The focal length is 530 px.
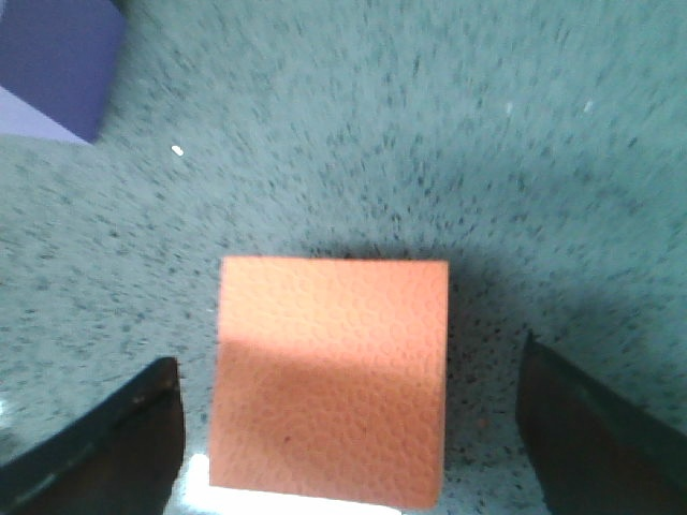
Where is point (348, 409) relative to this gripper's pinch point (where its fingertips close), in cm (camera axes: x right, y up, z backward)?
(-0.1, -0.7, -1.0)

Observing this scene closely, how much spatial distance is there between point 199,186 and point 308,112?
54 millimetres

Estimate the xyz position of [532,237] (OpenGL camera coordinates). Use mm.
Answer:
(68, 3, -188)

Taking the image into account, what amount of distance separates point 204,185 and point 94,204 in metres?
0.05

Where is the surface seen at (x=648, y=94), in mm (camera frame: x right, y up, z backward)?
(111, 54, -191)

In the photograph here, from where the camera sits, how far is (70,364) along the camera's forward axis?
0.685 feet

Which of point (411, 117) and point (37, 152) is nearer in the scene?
point (411, 117)

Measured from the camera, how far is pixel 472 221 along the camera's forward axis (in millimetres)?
193

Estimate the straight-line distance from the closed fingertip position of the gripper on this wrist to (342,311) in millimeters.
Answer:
22

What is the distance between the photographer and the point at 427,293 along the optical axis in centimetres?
12.9

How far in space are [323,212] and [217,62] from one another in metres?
0.08

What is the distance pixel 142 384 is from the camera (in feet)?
0.32

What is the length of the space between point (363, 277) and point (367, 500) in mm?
52

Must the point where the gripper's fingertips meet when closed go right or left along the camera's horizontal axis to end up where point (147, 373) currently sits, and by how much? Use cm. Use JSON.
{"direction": "left", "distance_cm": 4.1}

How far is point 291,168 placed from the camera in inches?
8.29

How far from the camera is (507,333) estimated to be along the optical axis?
18.3 centimetres

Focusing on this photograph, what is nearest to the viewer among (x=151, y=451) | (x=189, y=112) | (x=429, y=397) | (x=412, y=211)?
(x=151, y=451)

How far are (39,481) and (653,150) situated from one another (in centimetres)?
20.0

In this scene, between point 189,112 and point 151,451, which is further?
point 189,112

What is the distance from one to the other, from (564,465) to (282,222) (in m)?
0.14

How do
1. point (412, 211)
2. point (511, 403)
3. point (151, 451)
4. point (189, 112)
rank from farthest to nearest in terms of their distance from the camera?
1. point (189, 112)
2. point (412, 211)
3. point (511, 403)
4. point (151, 451)

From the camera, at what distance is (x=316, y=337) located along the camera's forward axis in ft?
0.43

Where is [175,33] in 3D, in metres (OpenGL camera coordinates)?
(-0.071, 0.092, -0.231)

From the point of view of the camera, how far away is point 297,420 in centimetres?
12.9

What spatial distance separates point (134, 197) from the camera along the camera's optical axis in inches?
8.63

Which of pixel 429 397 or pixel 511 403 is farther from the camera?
pixel 511 403

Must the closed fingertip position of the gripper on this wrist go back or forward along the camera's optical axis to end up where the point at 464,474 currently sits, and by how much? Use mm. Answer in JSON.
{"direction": "forward", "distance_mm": 59}
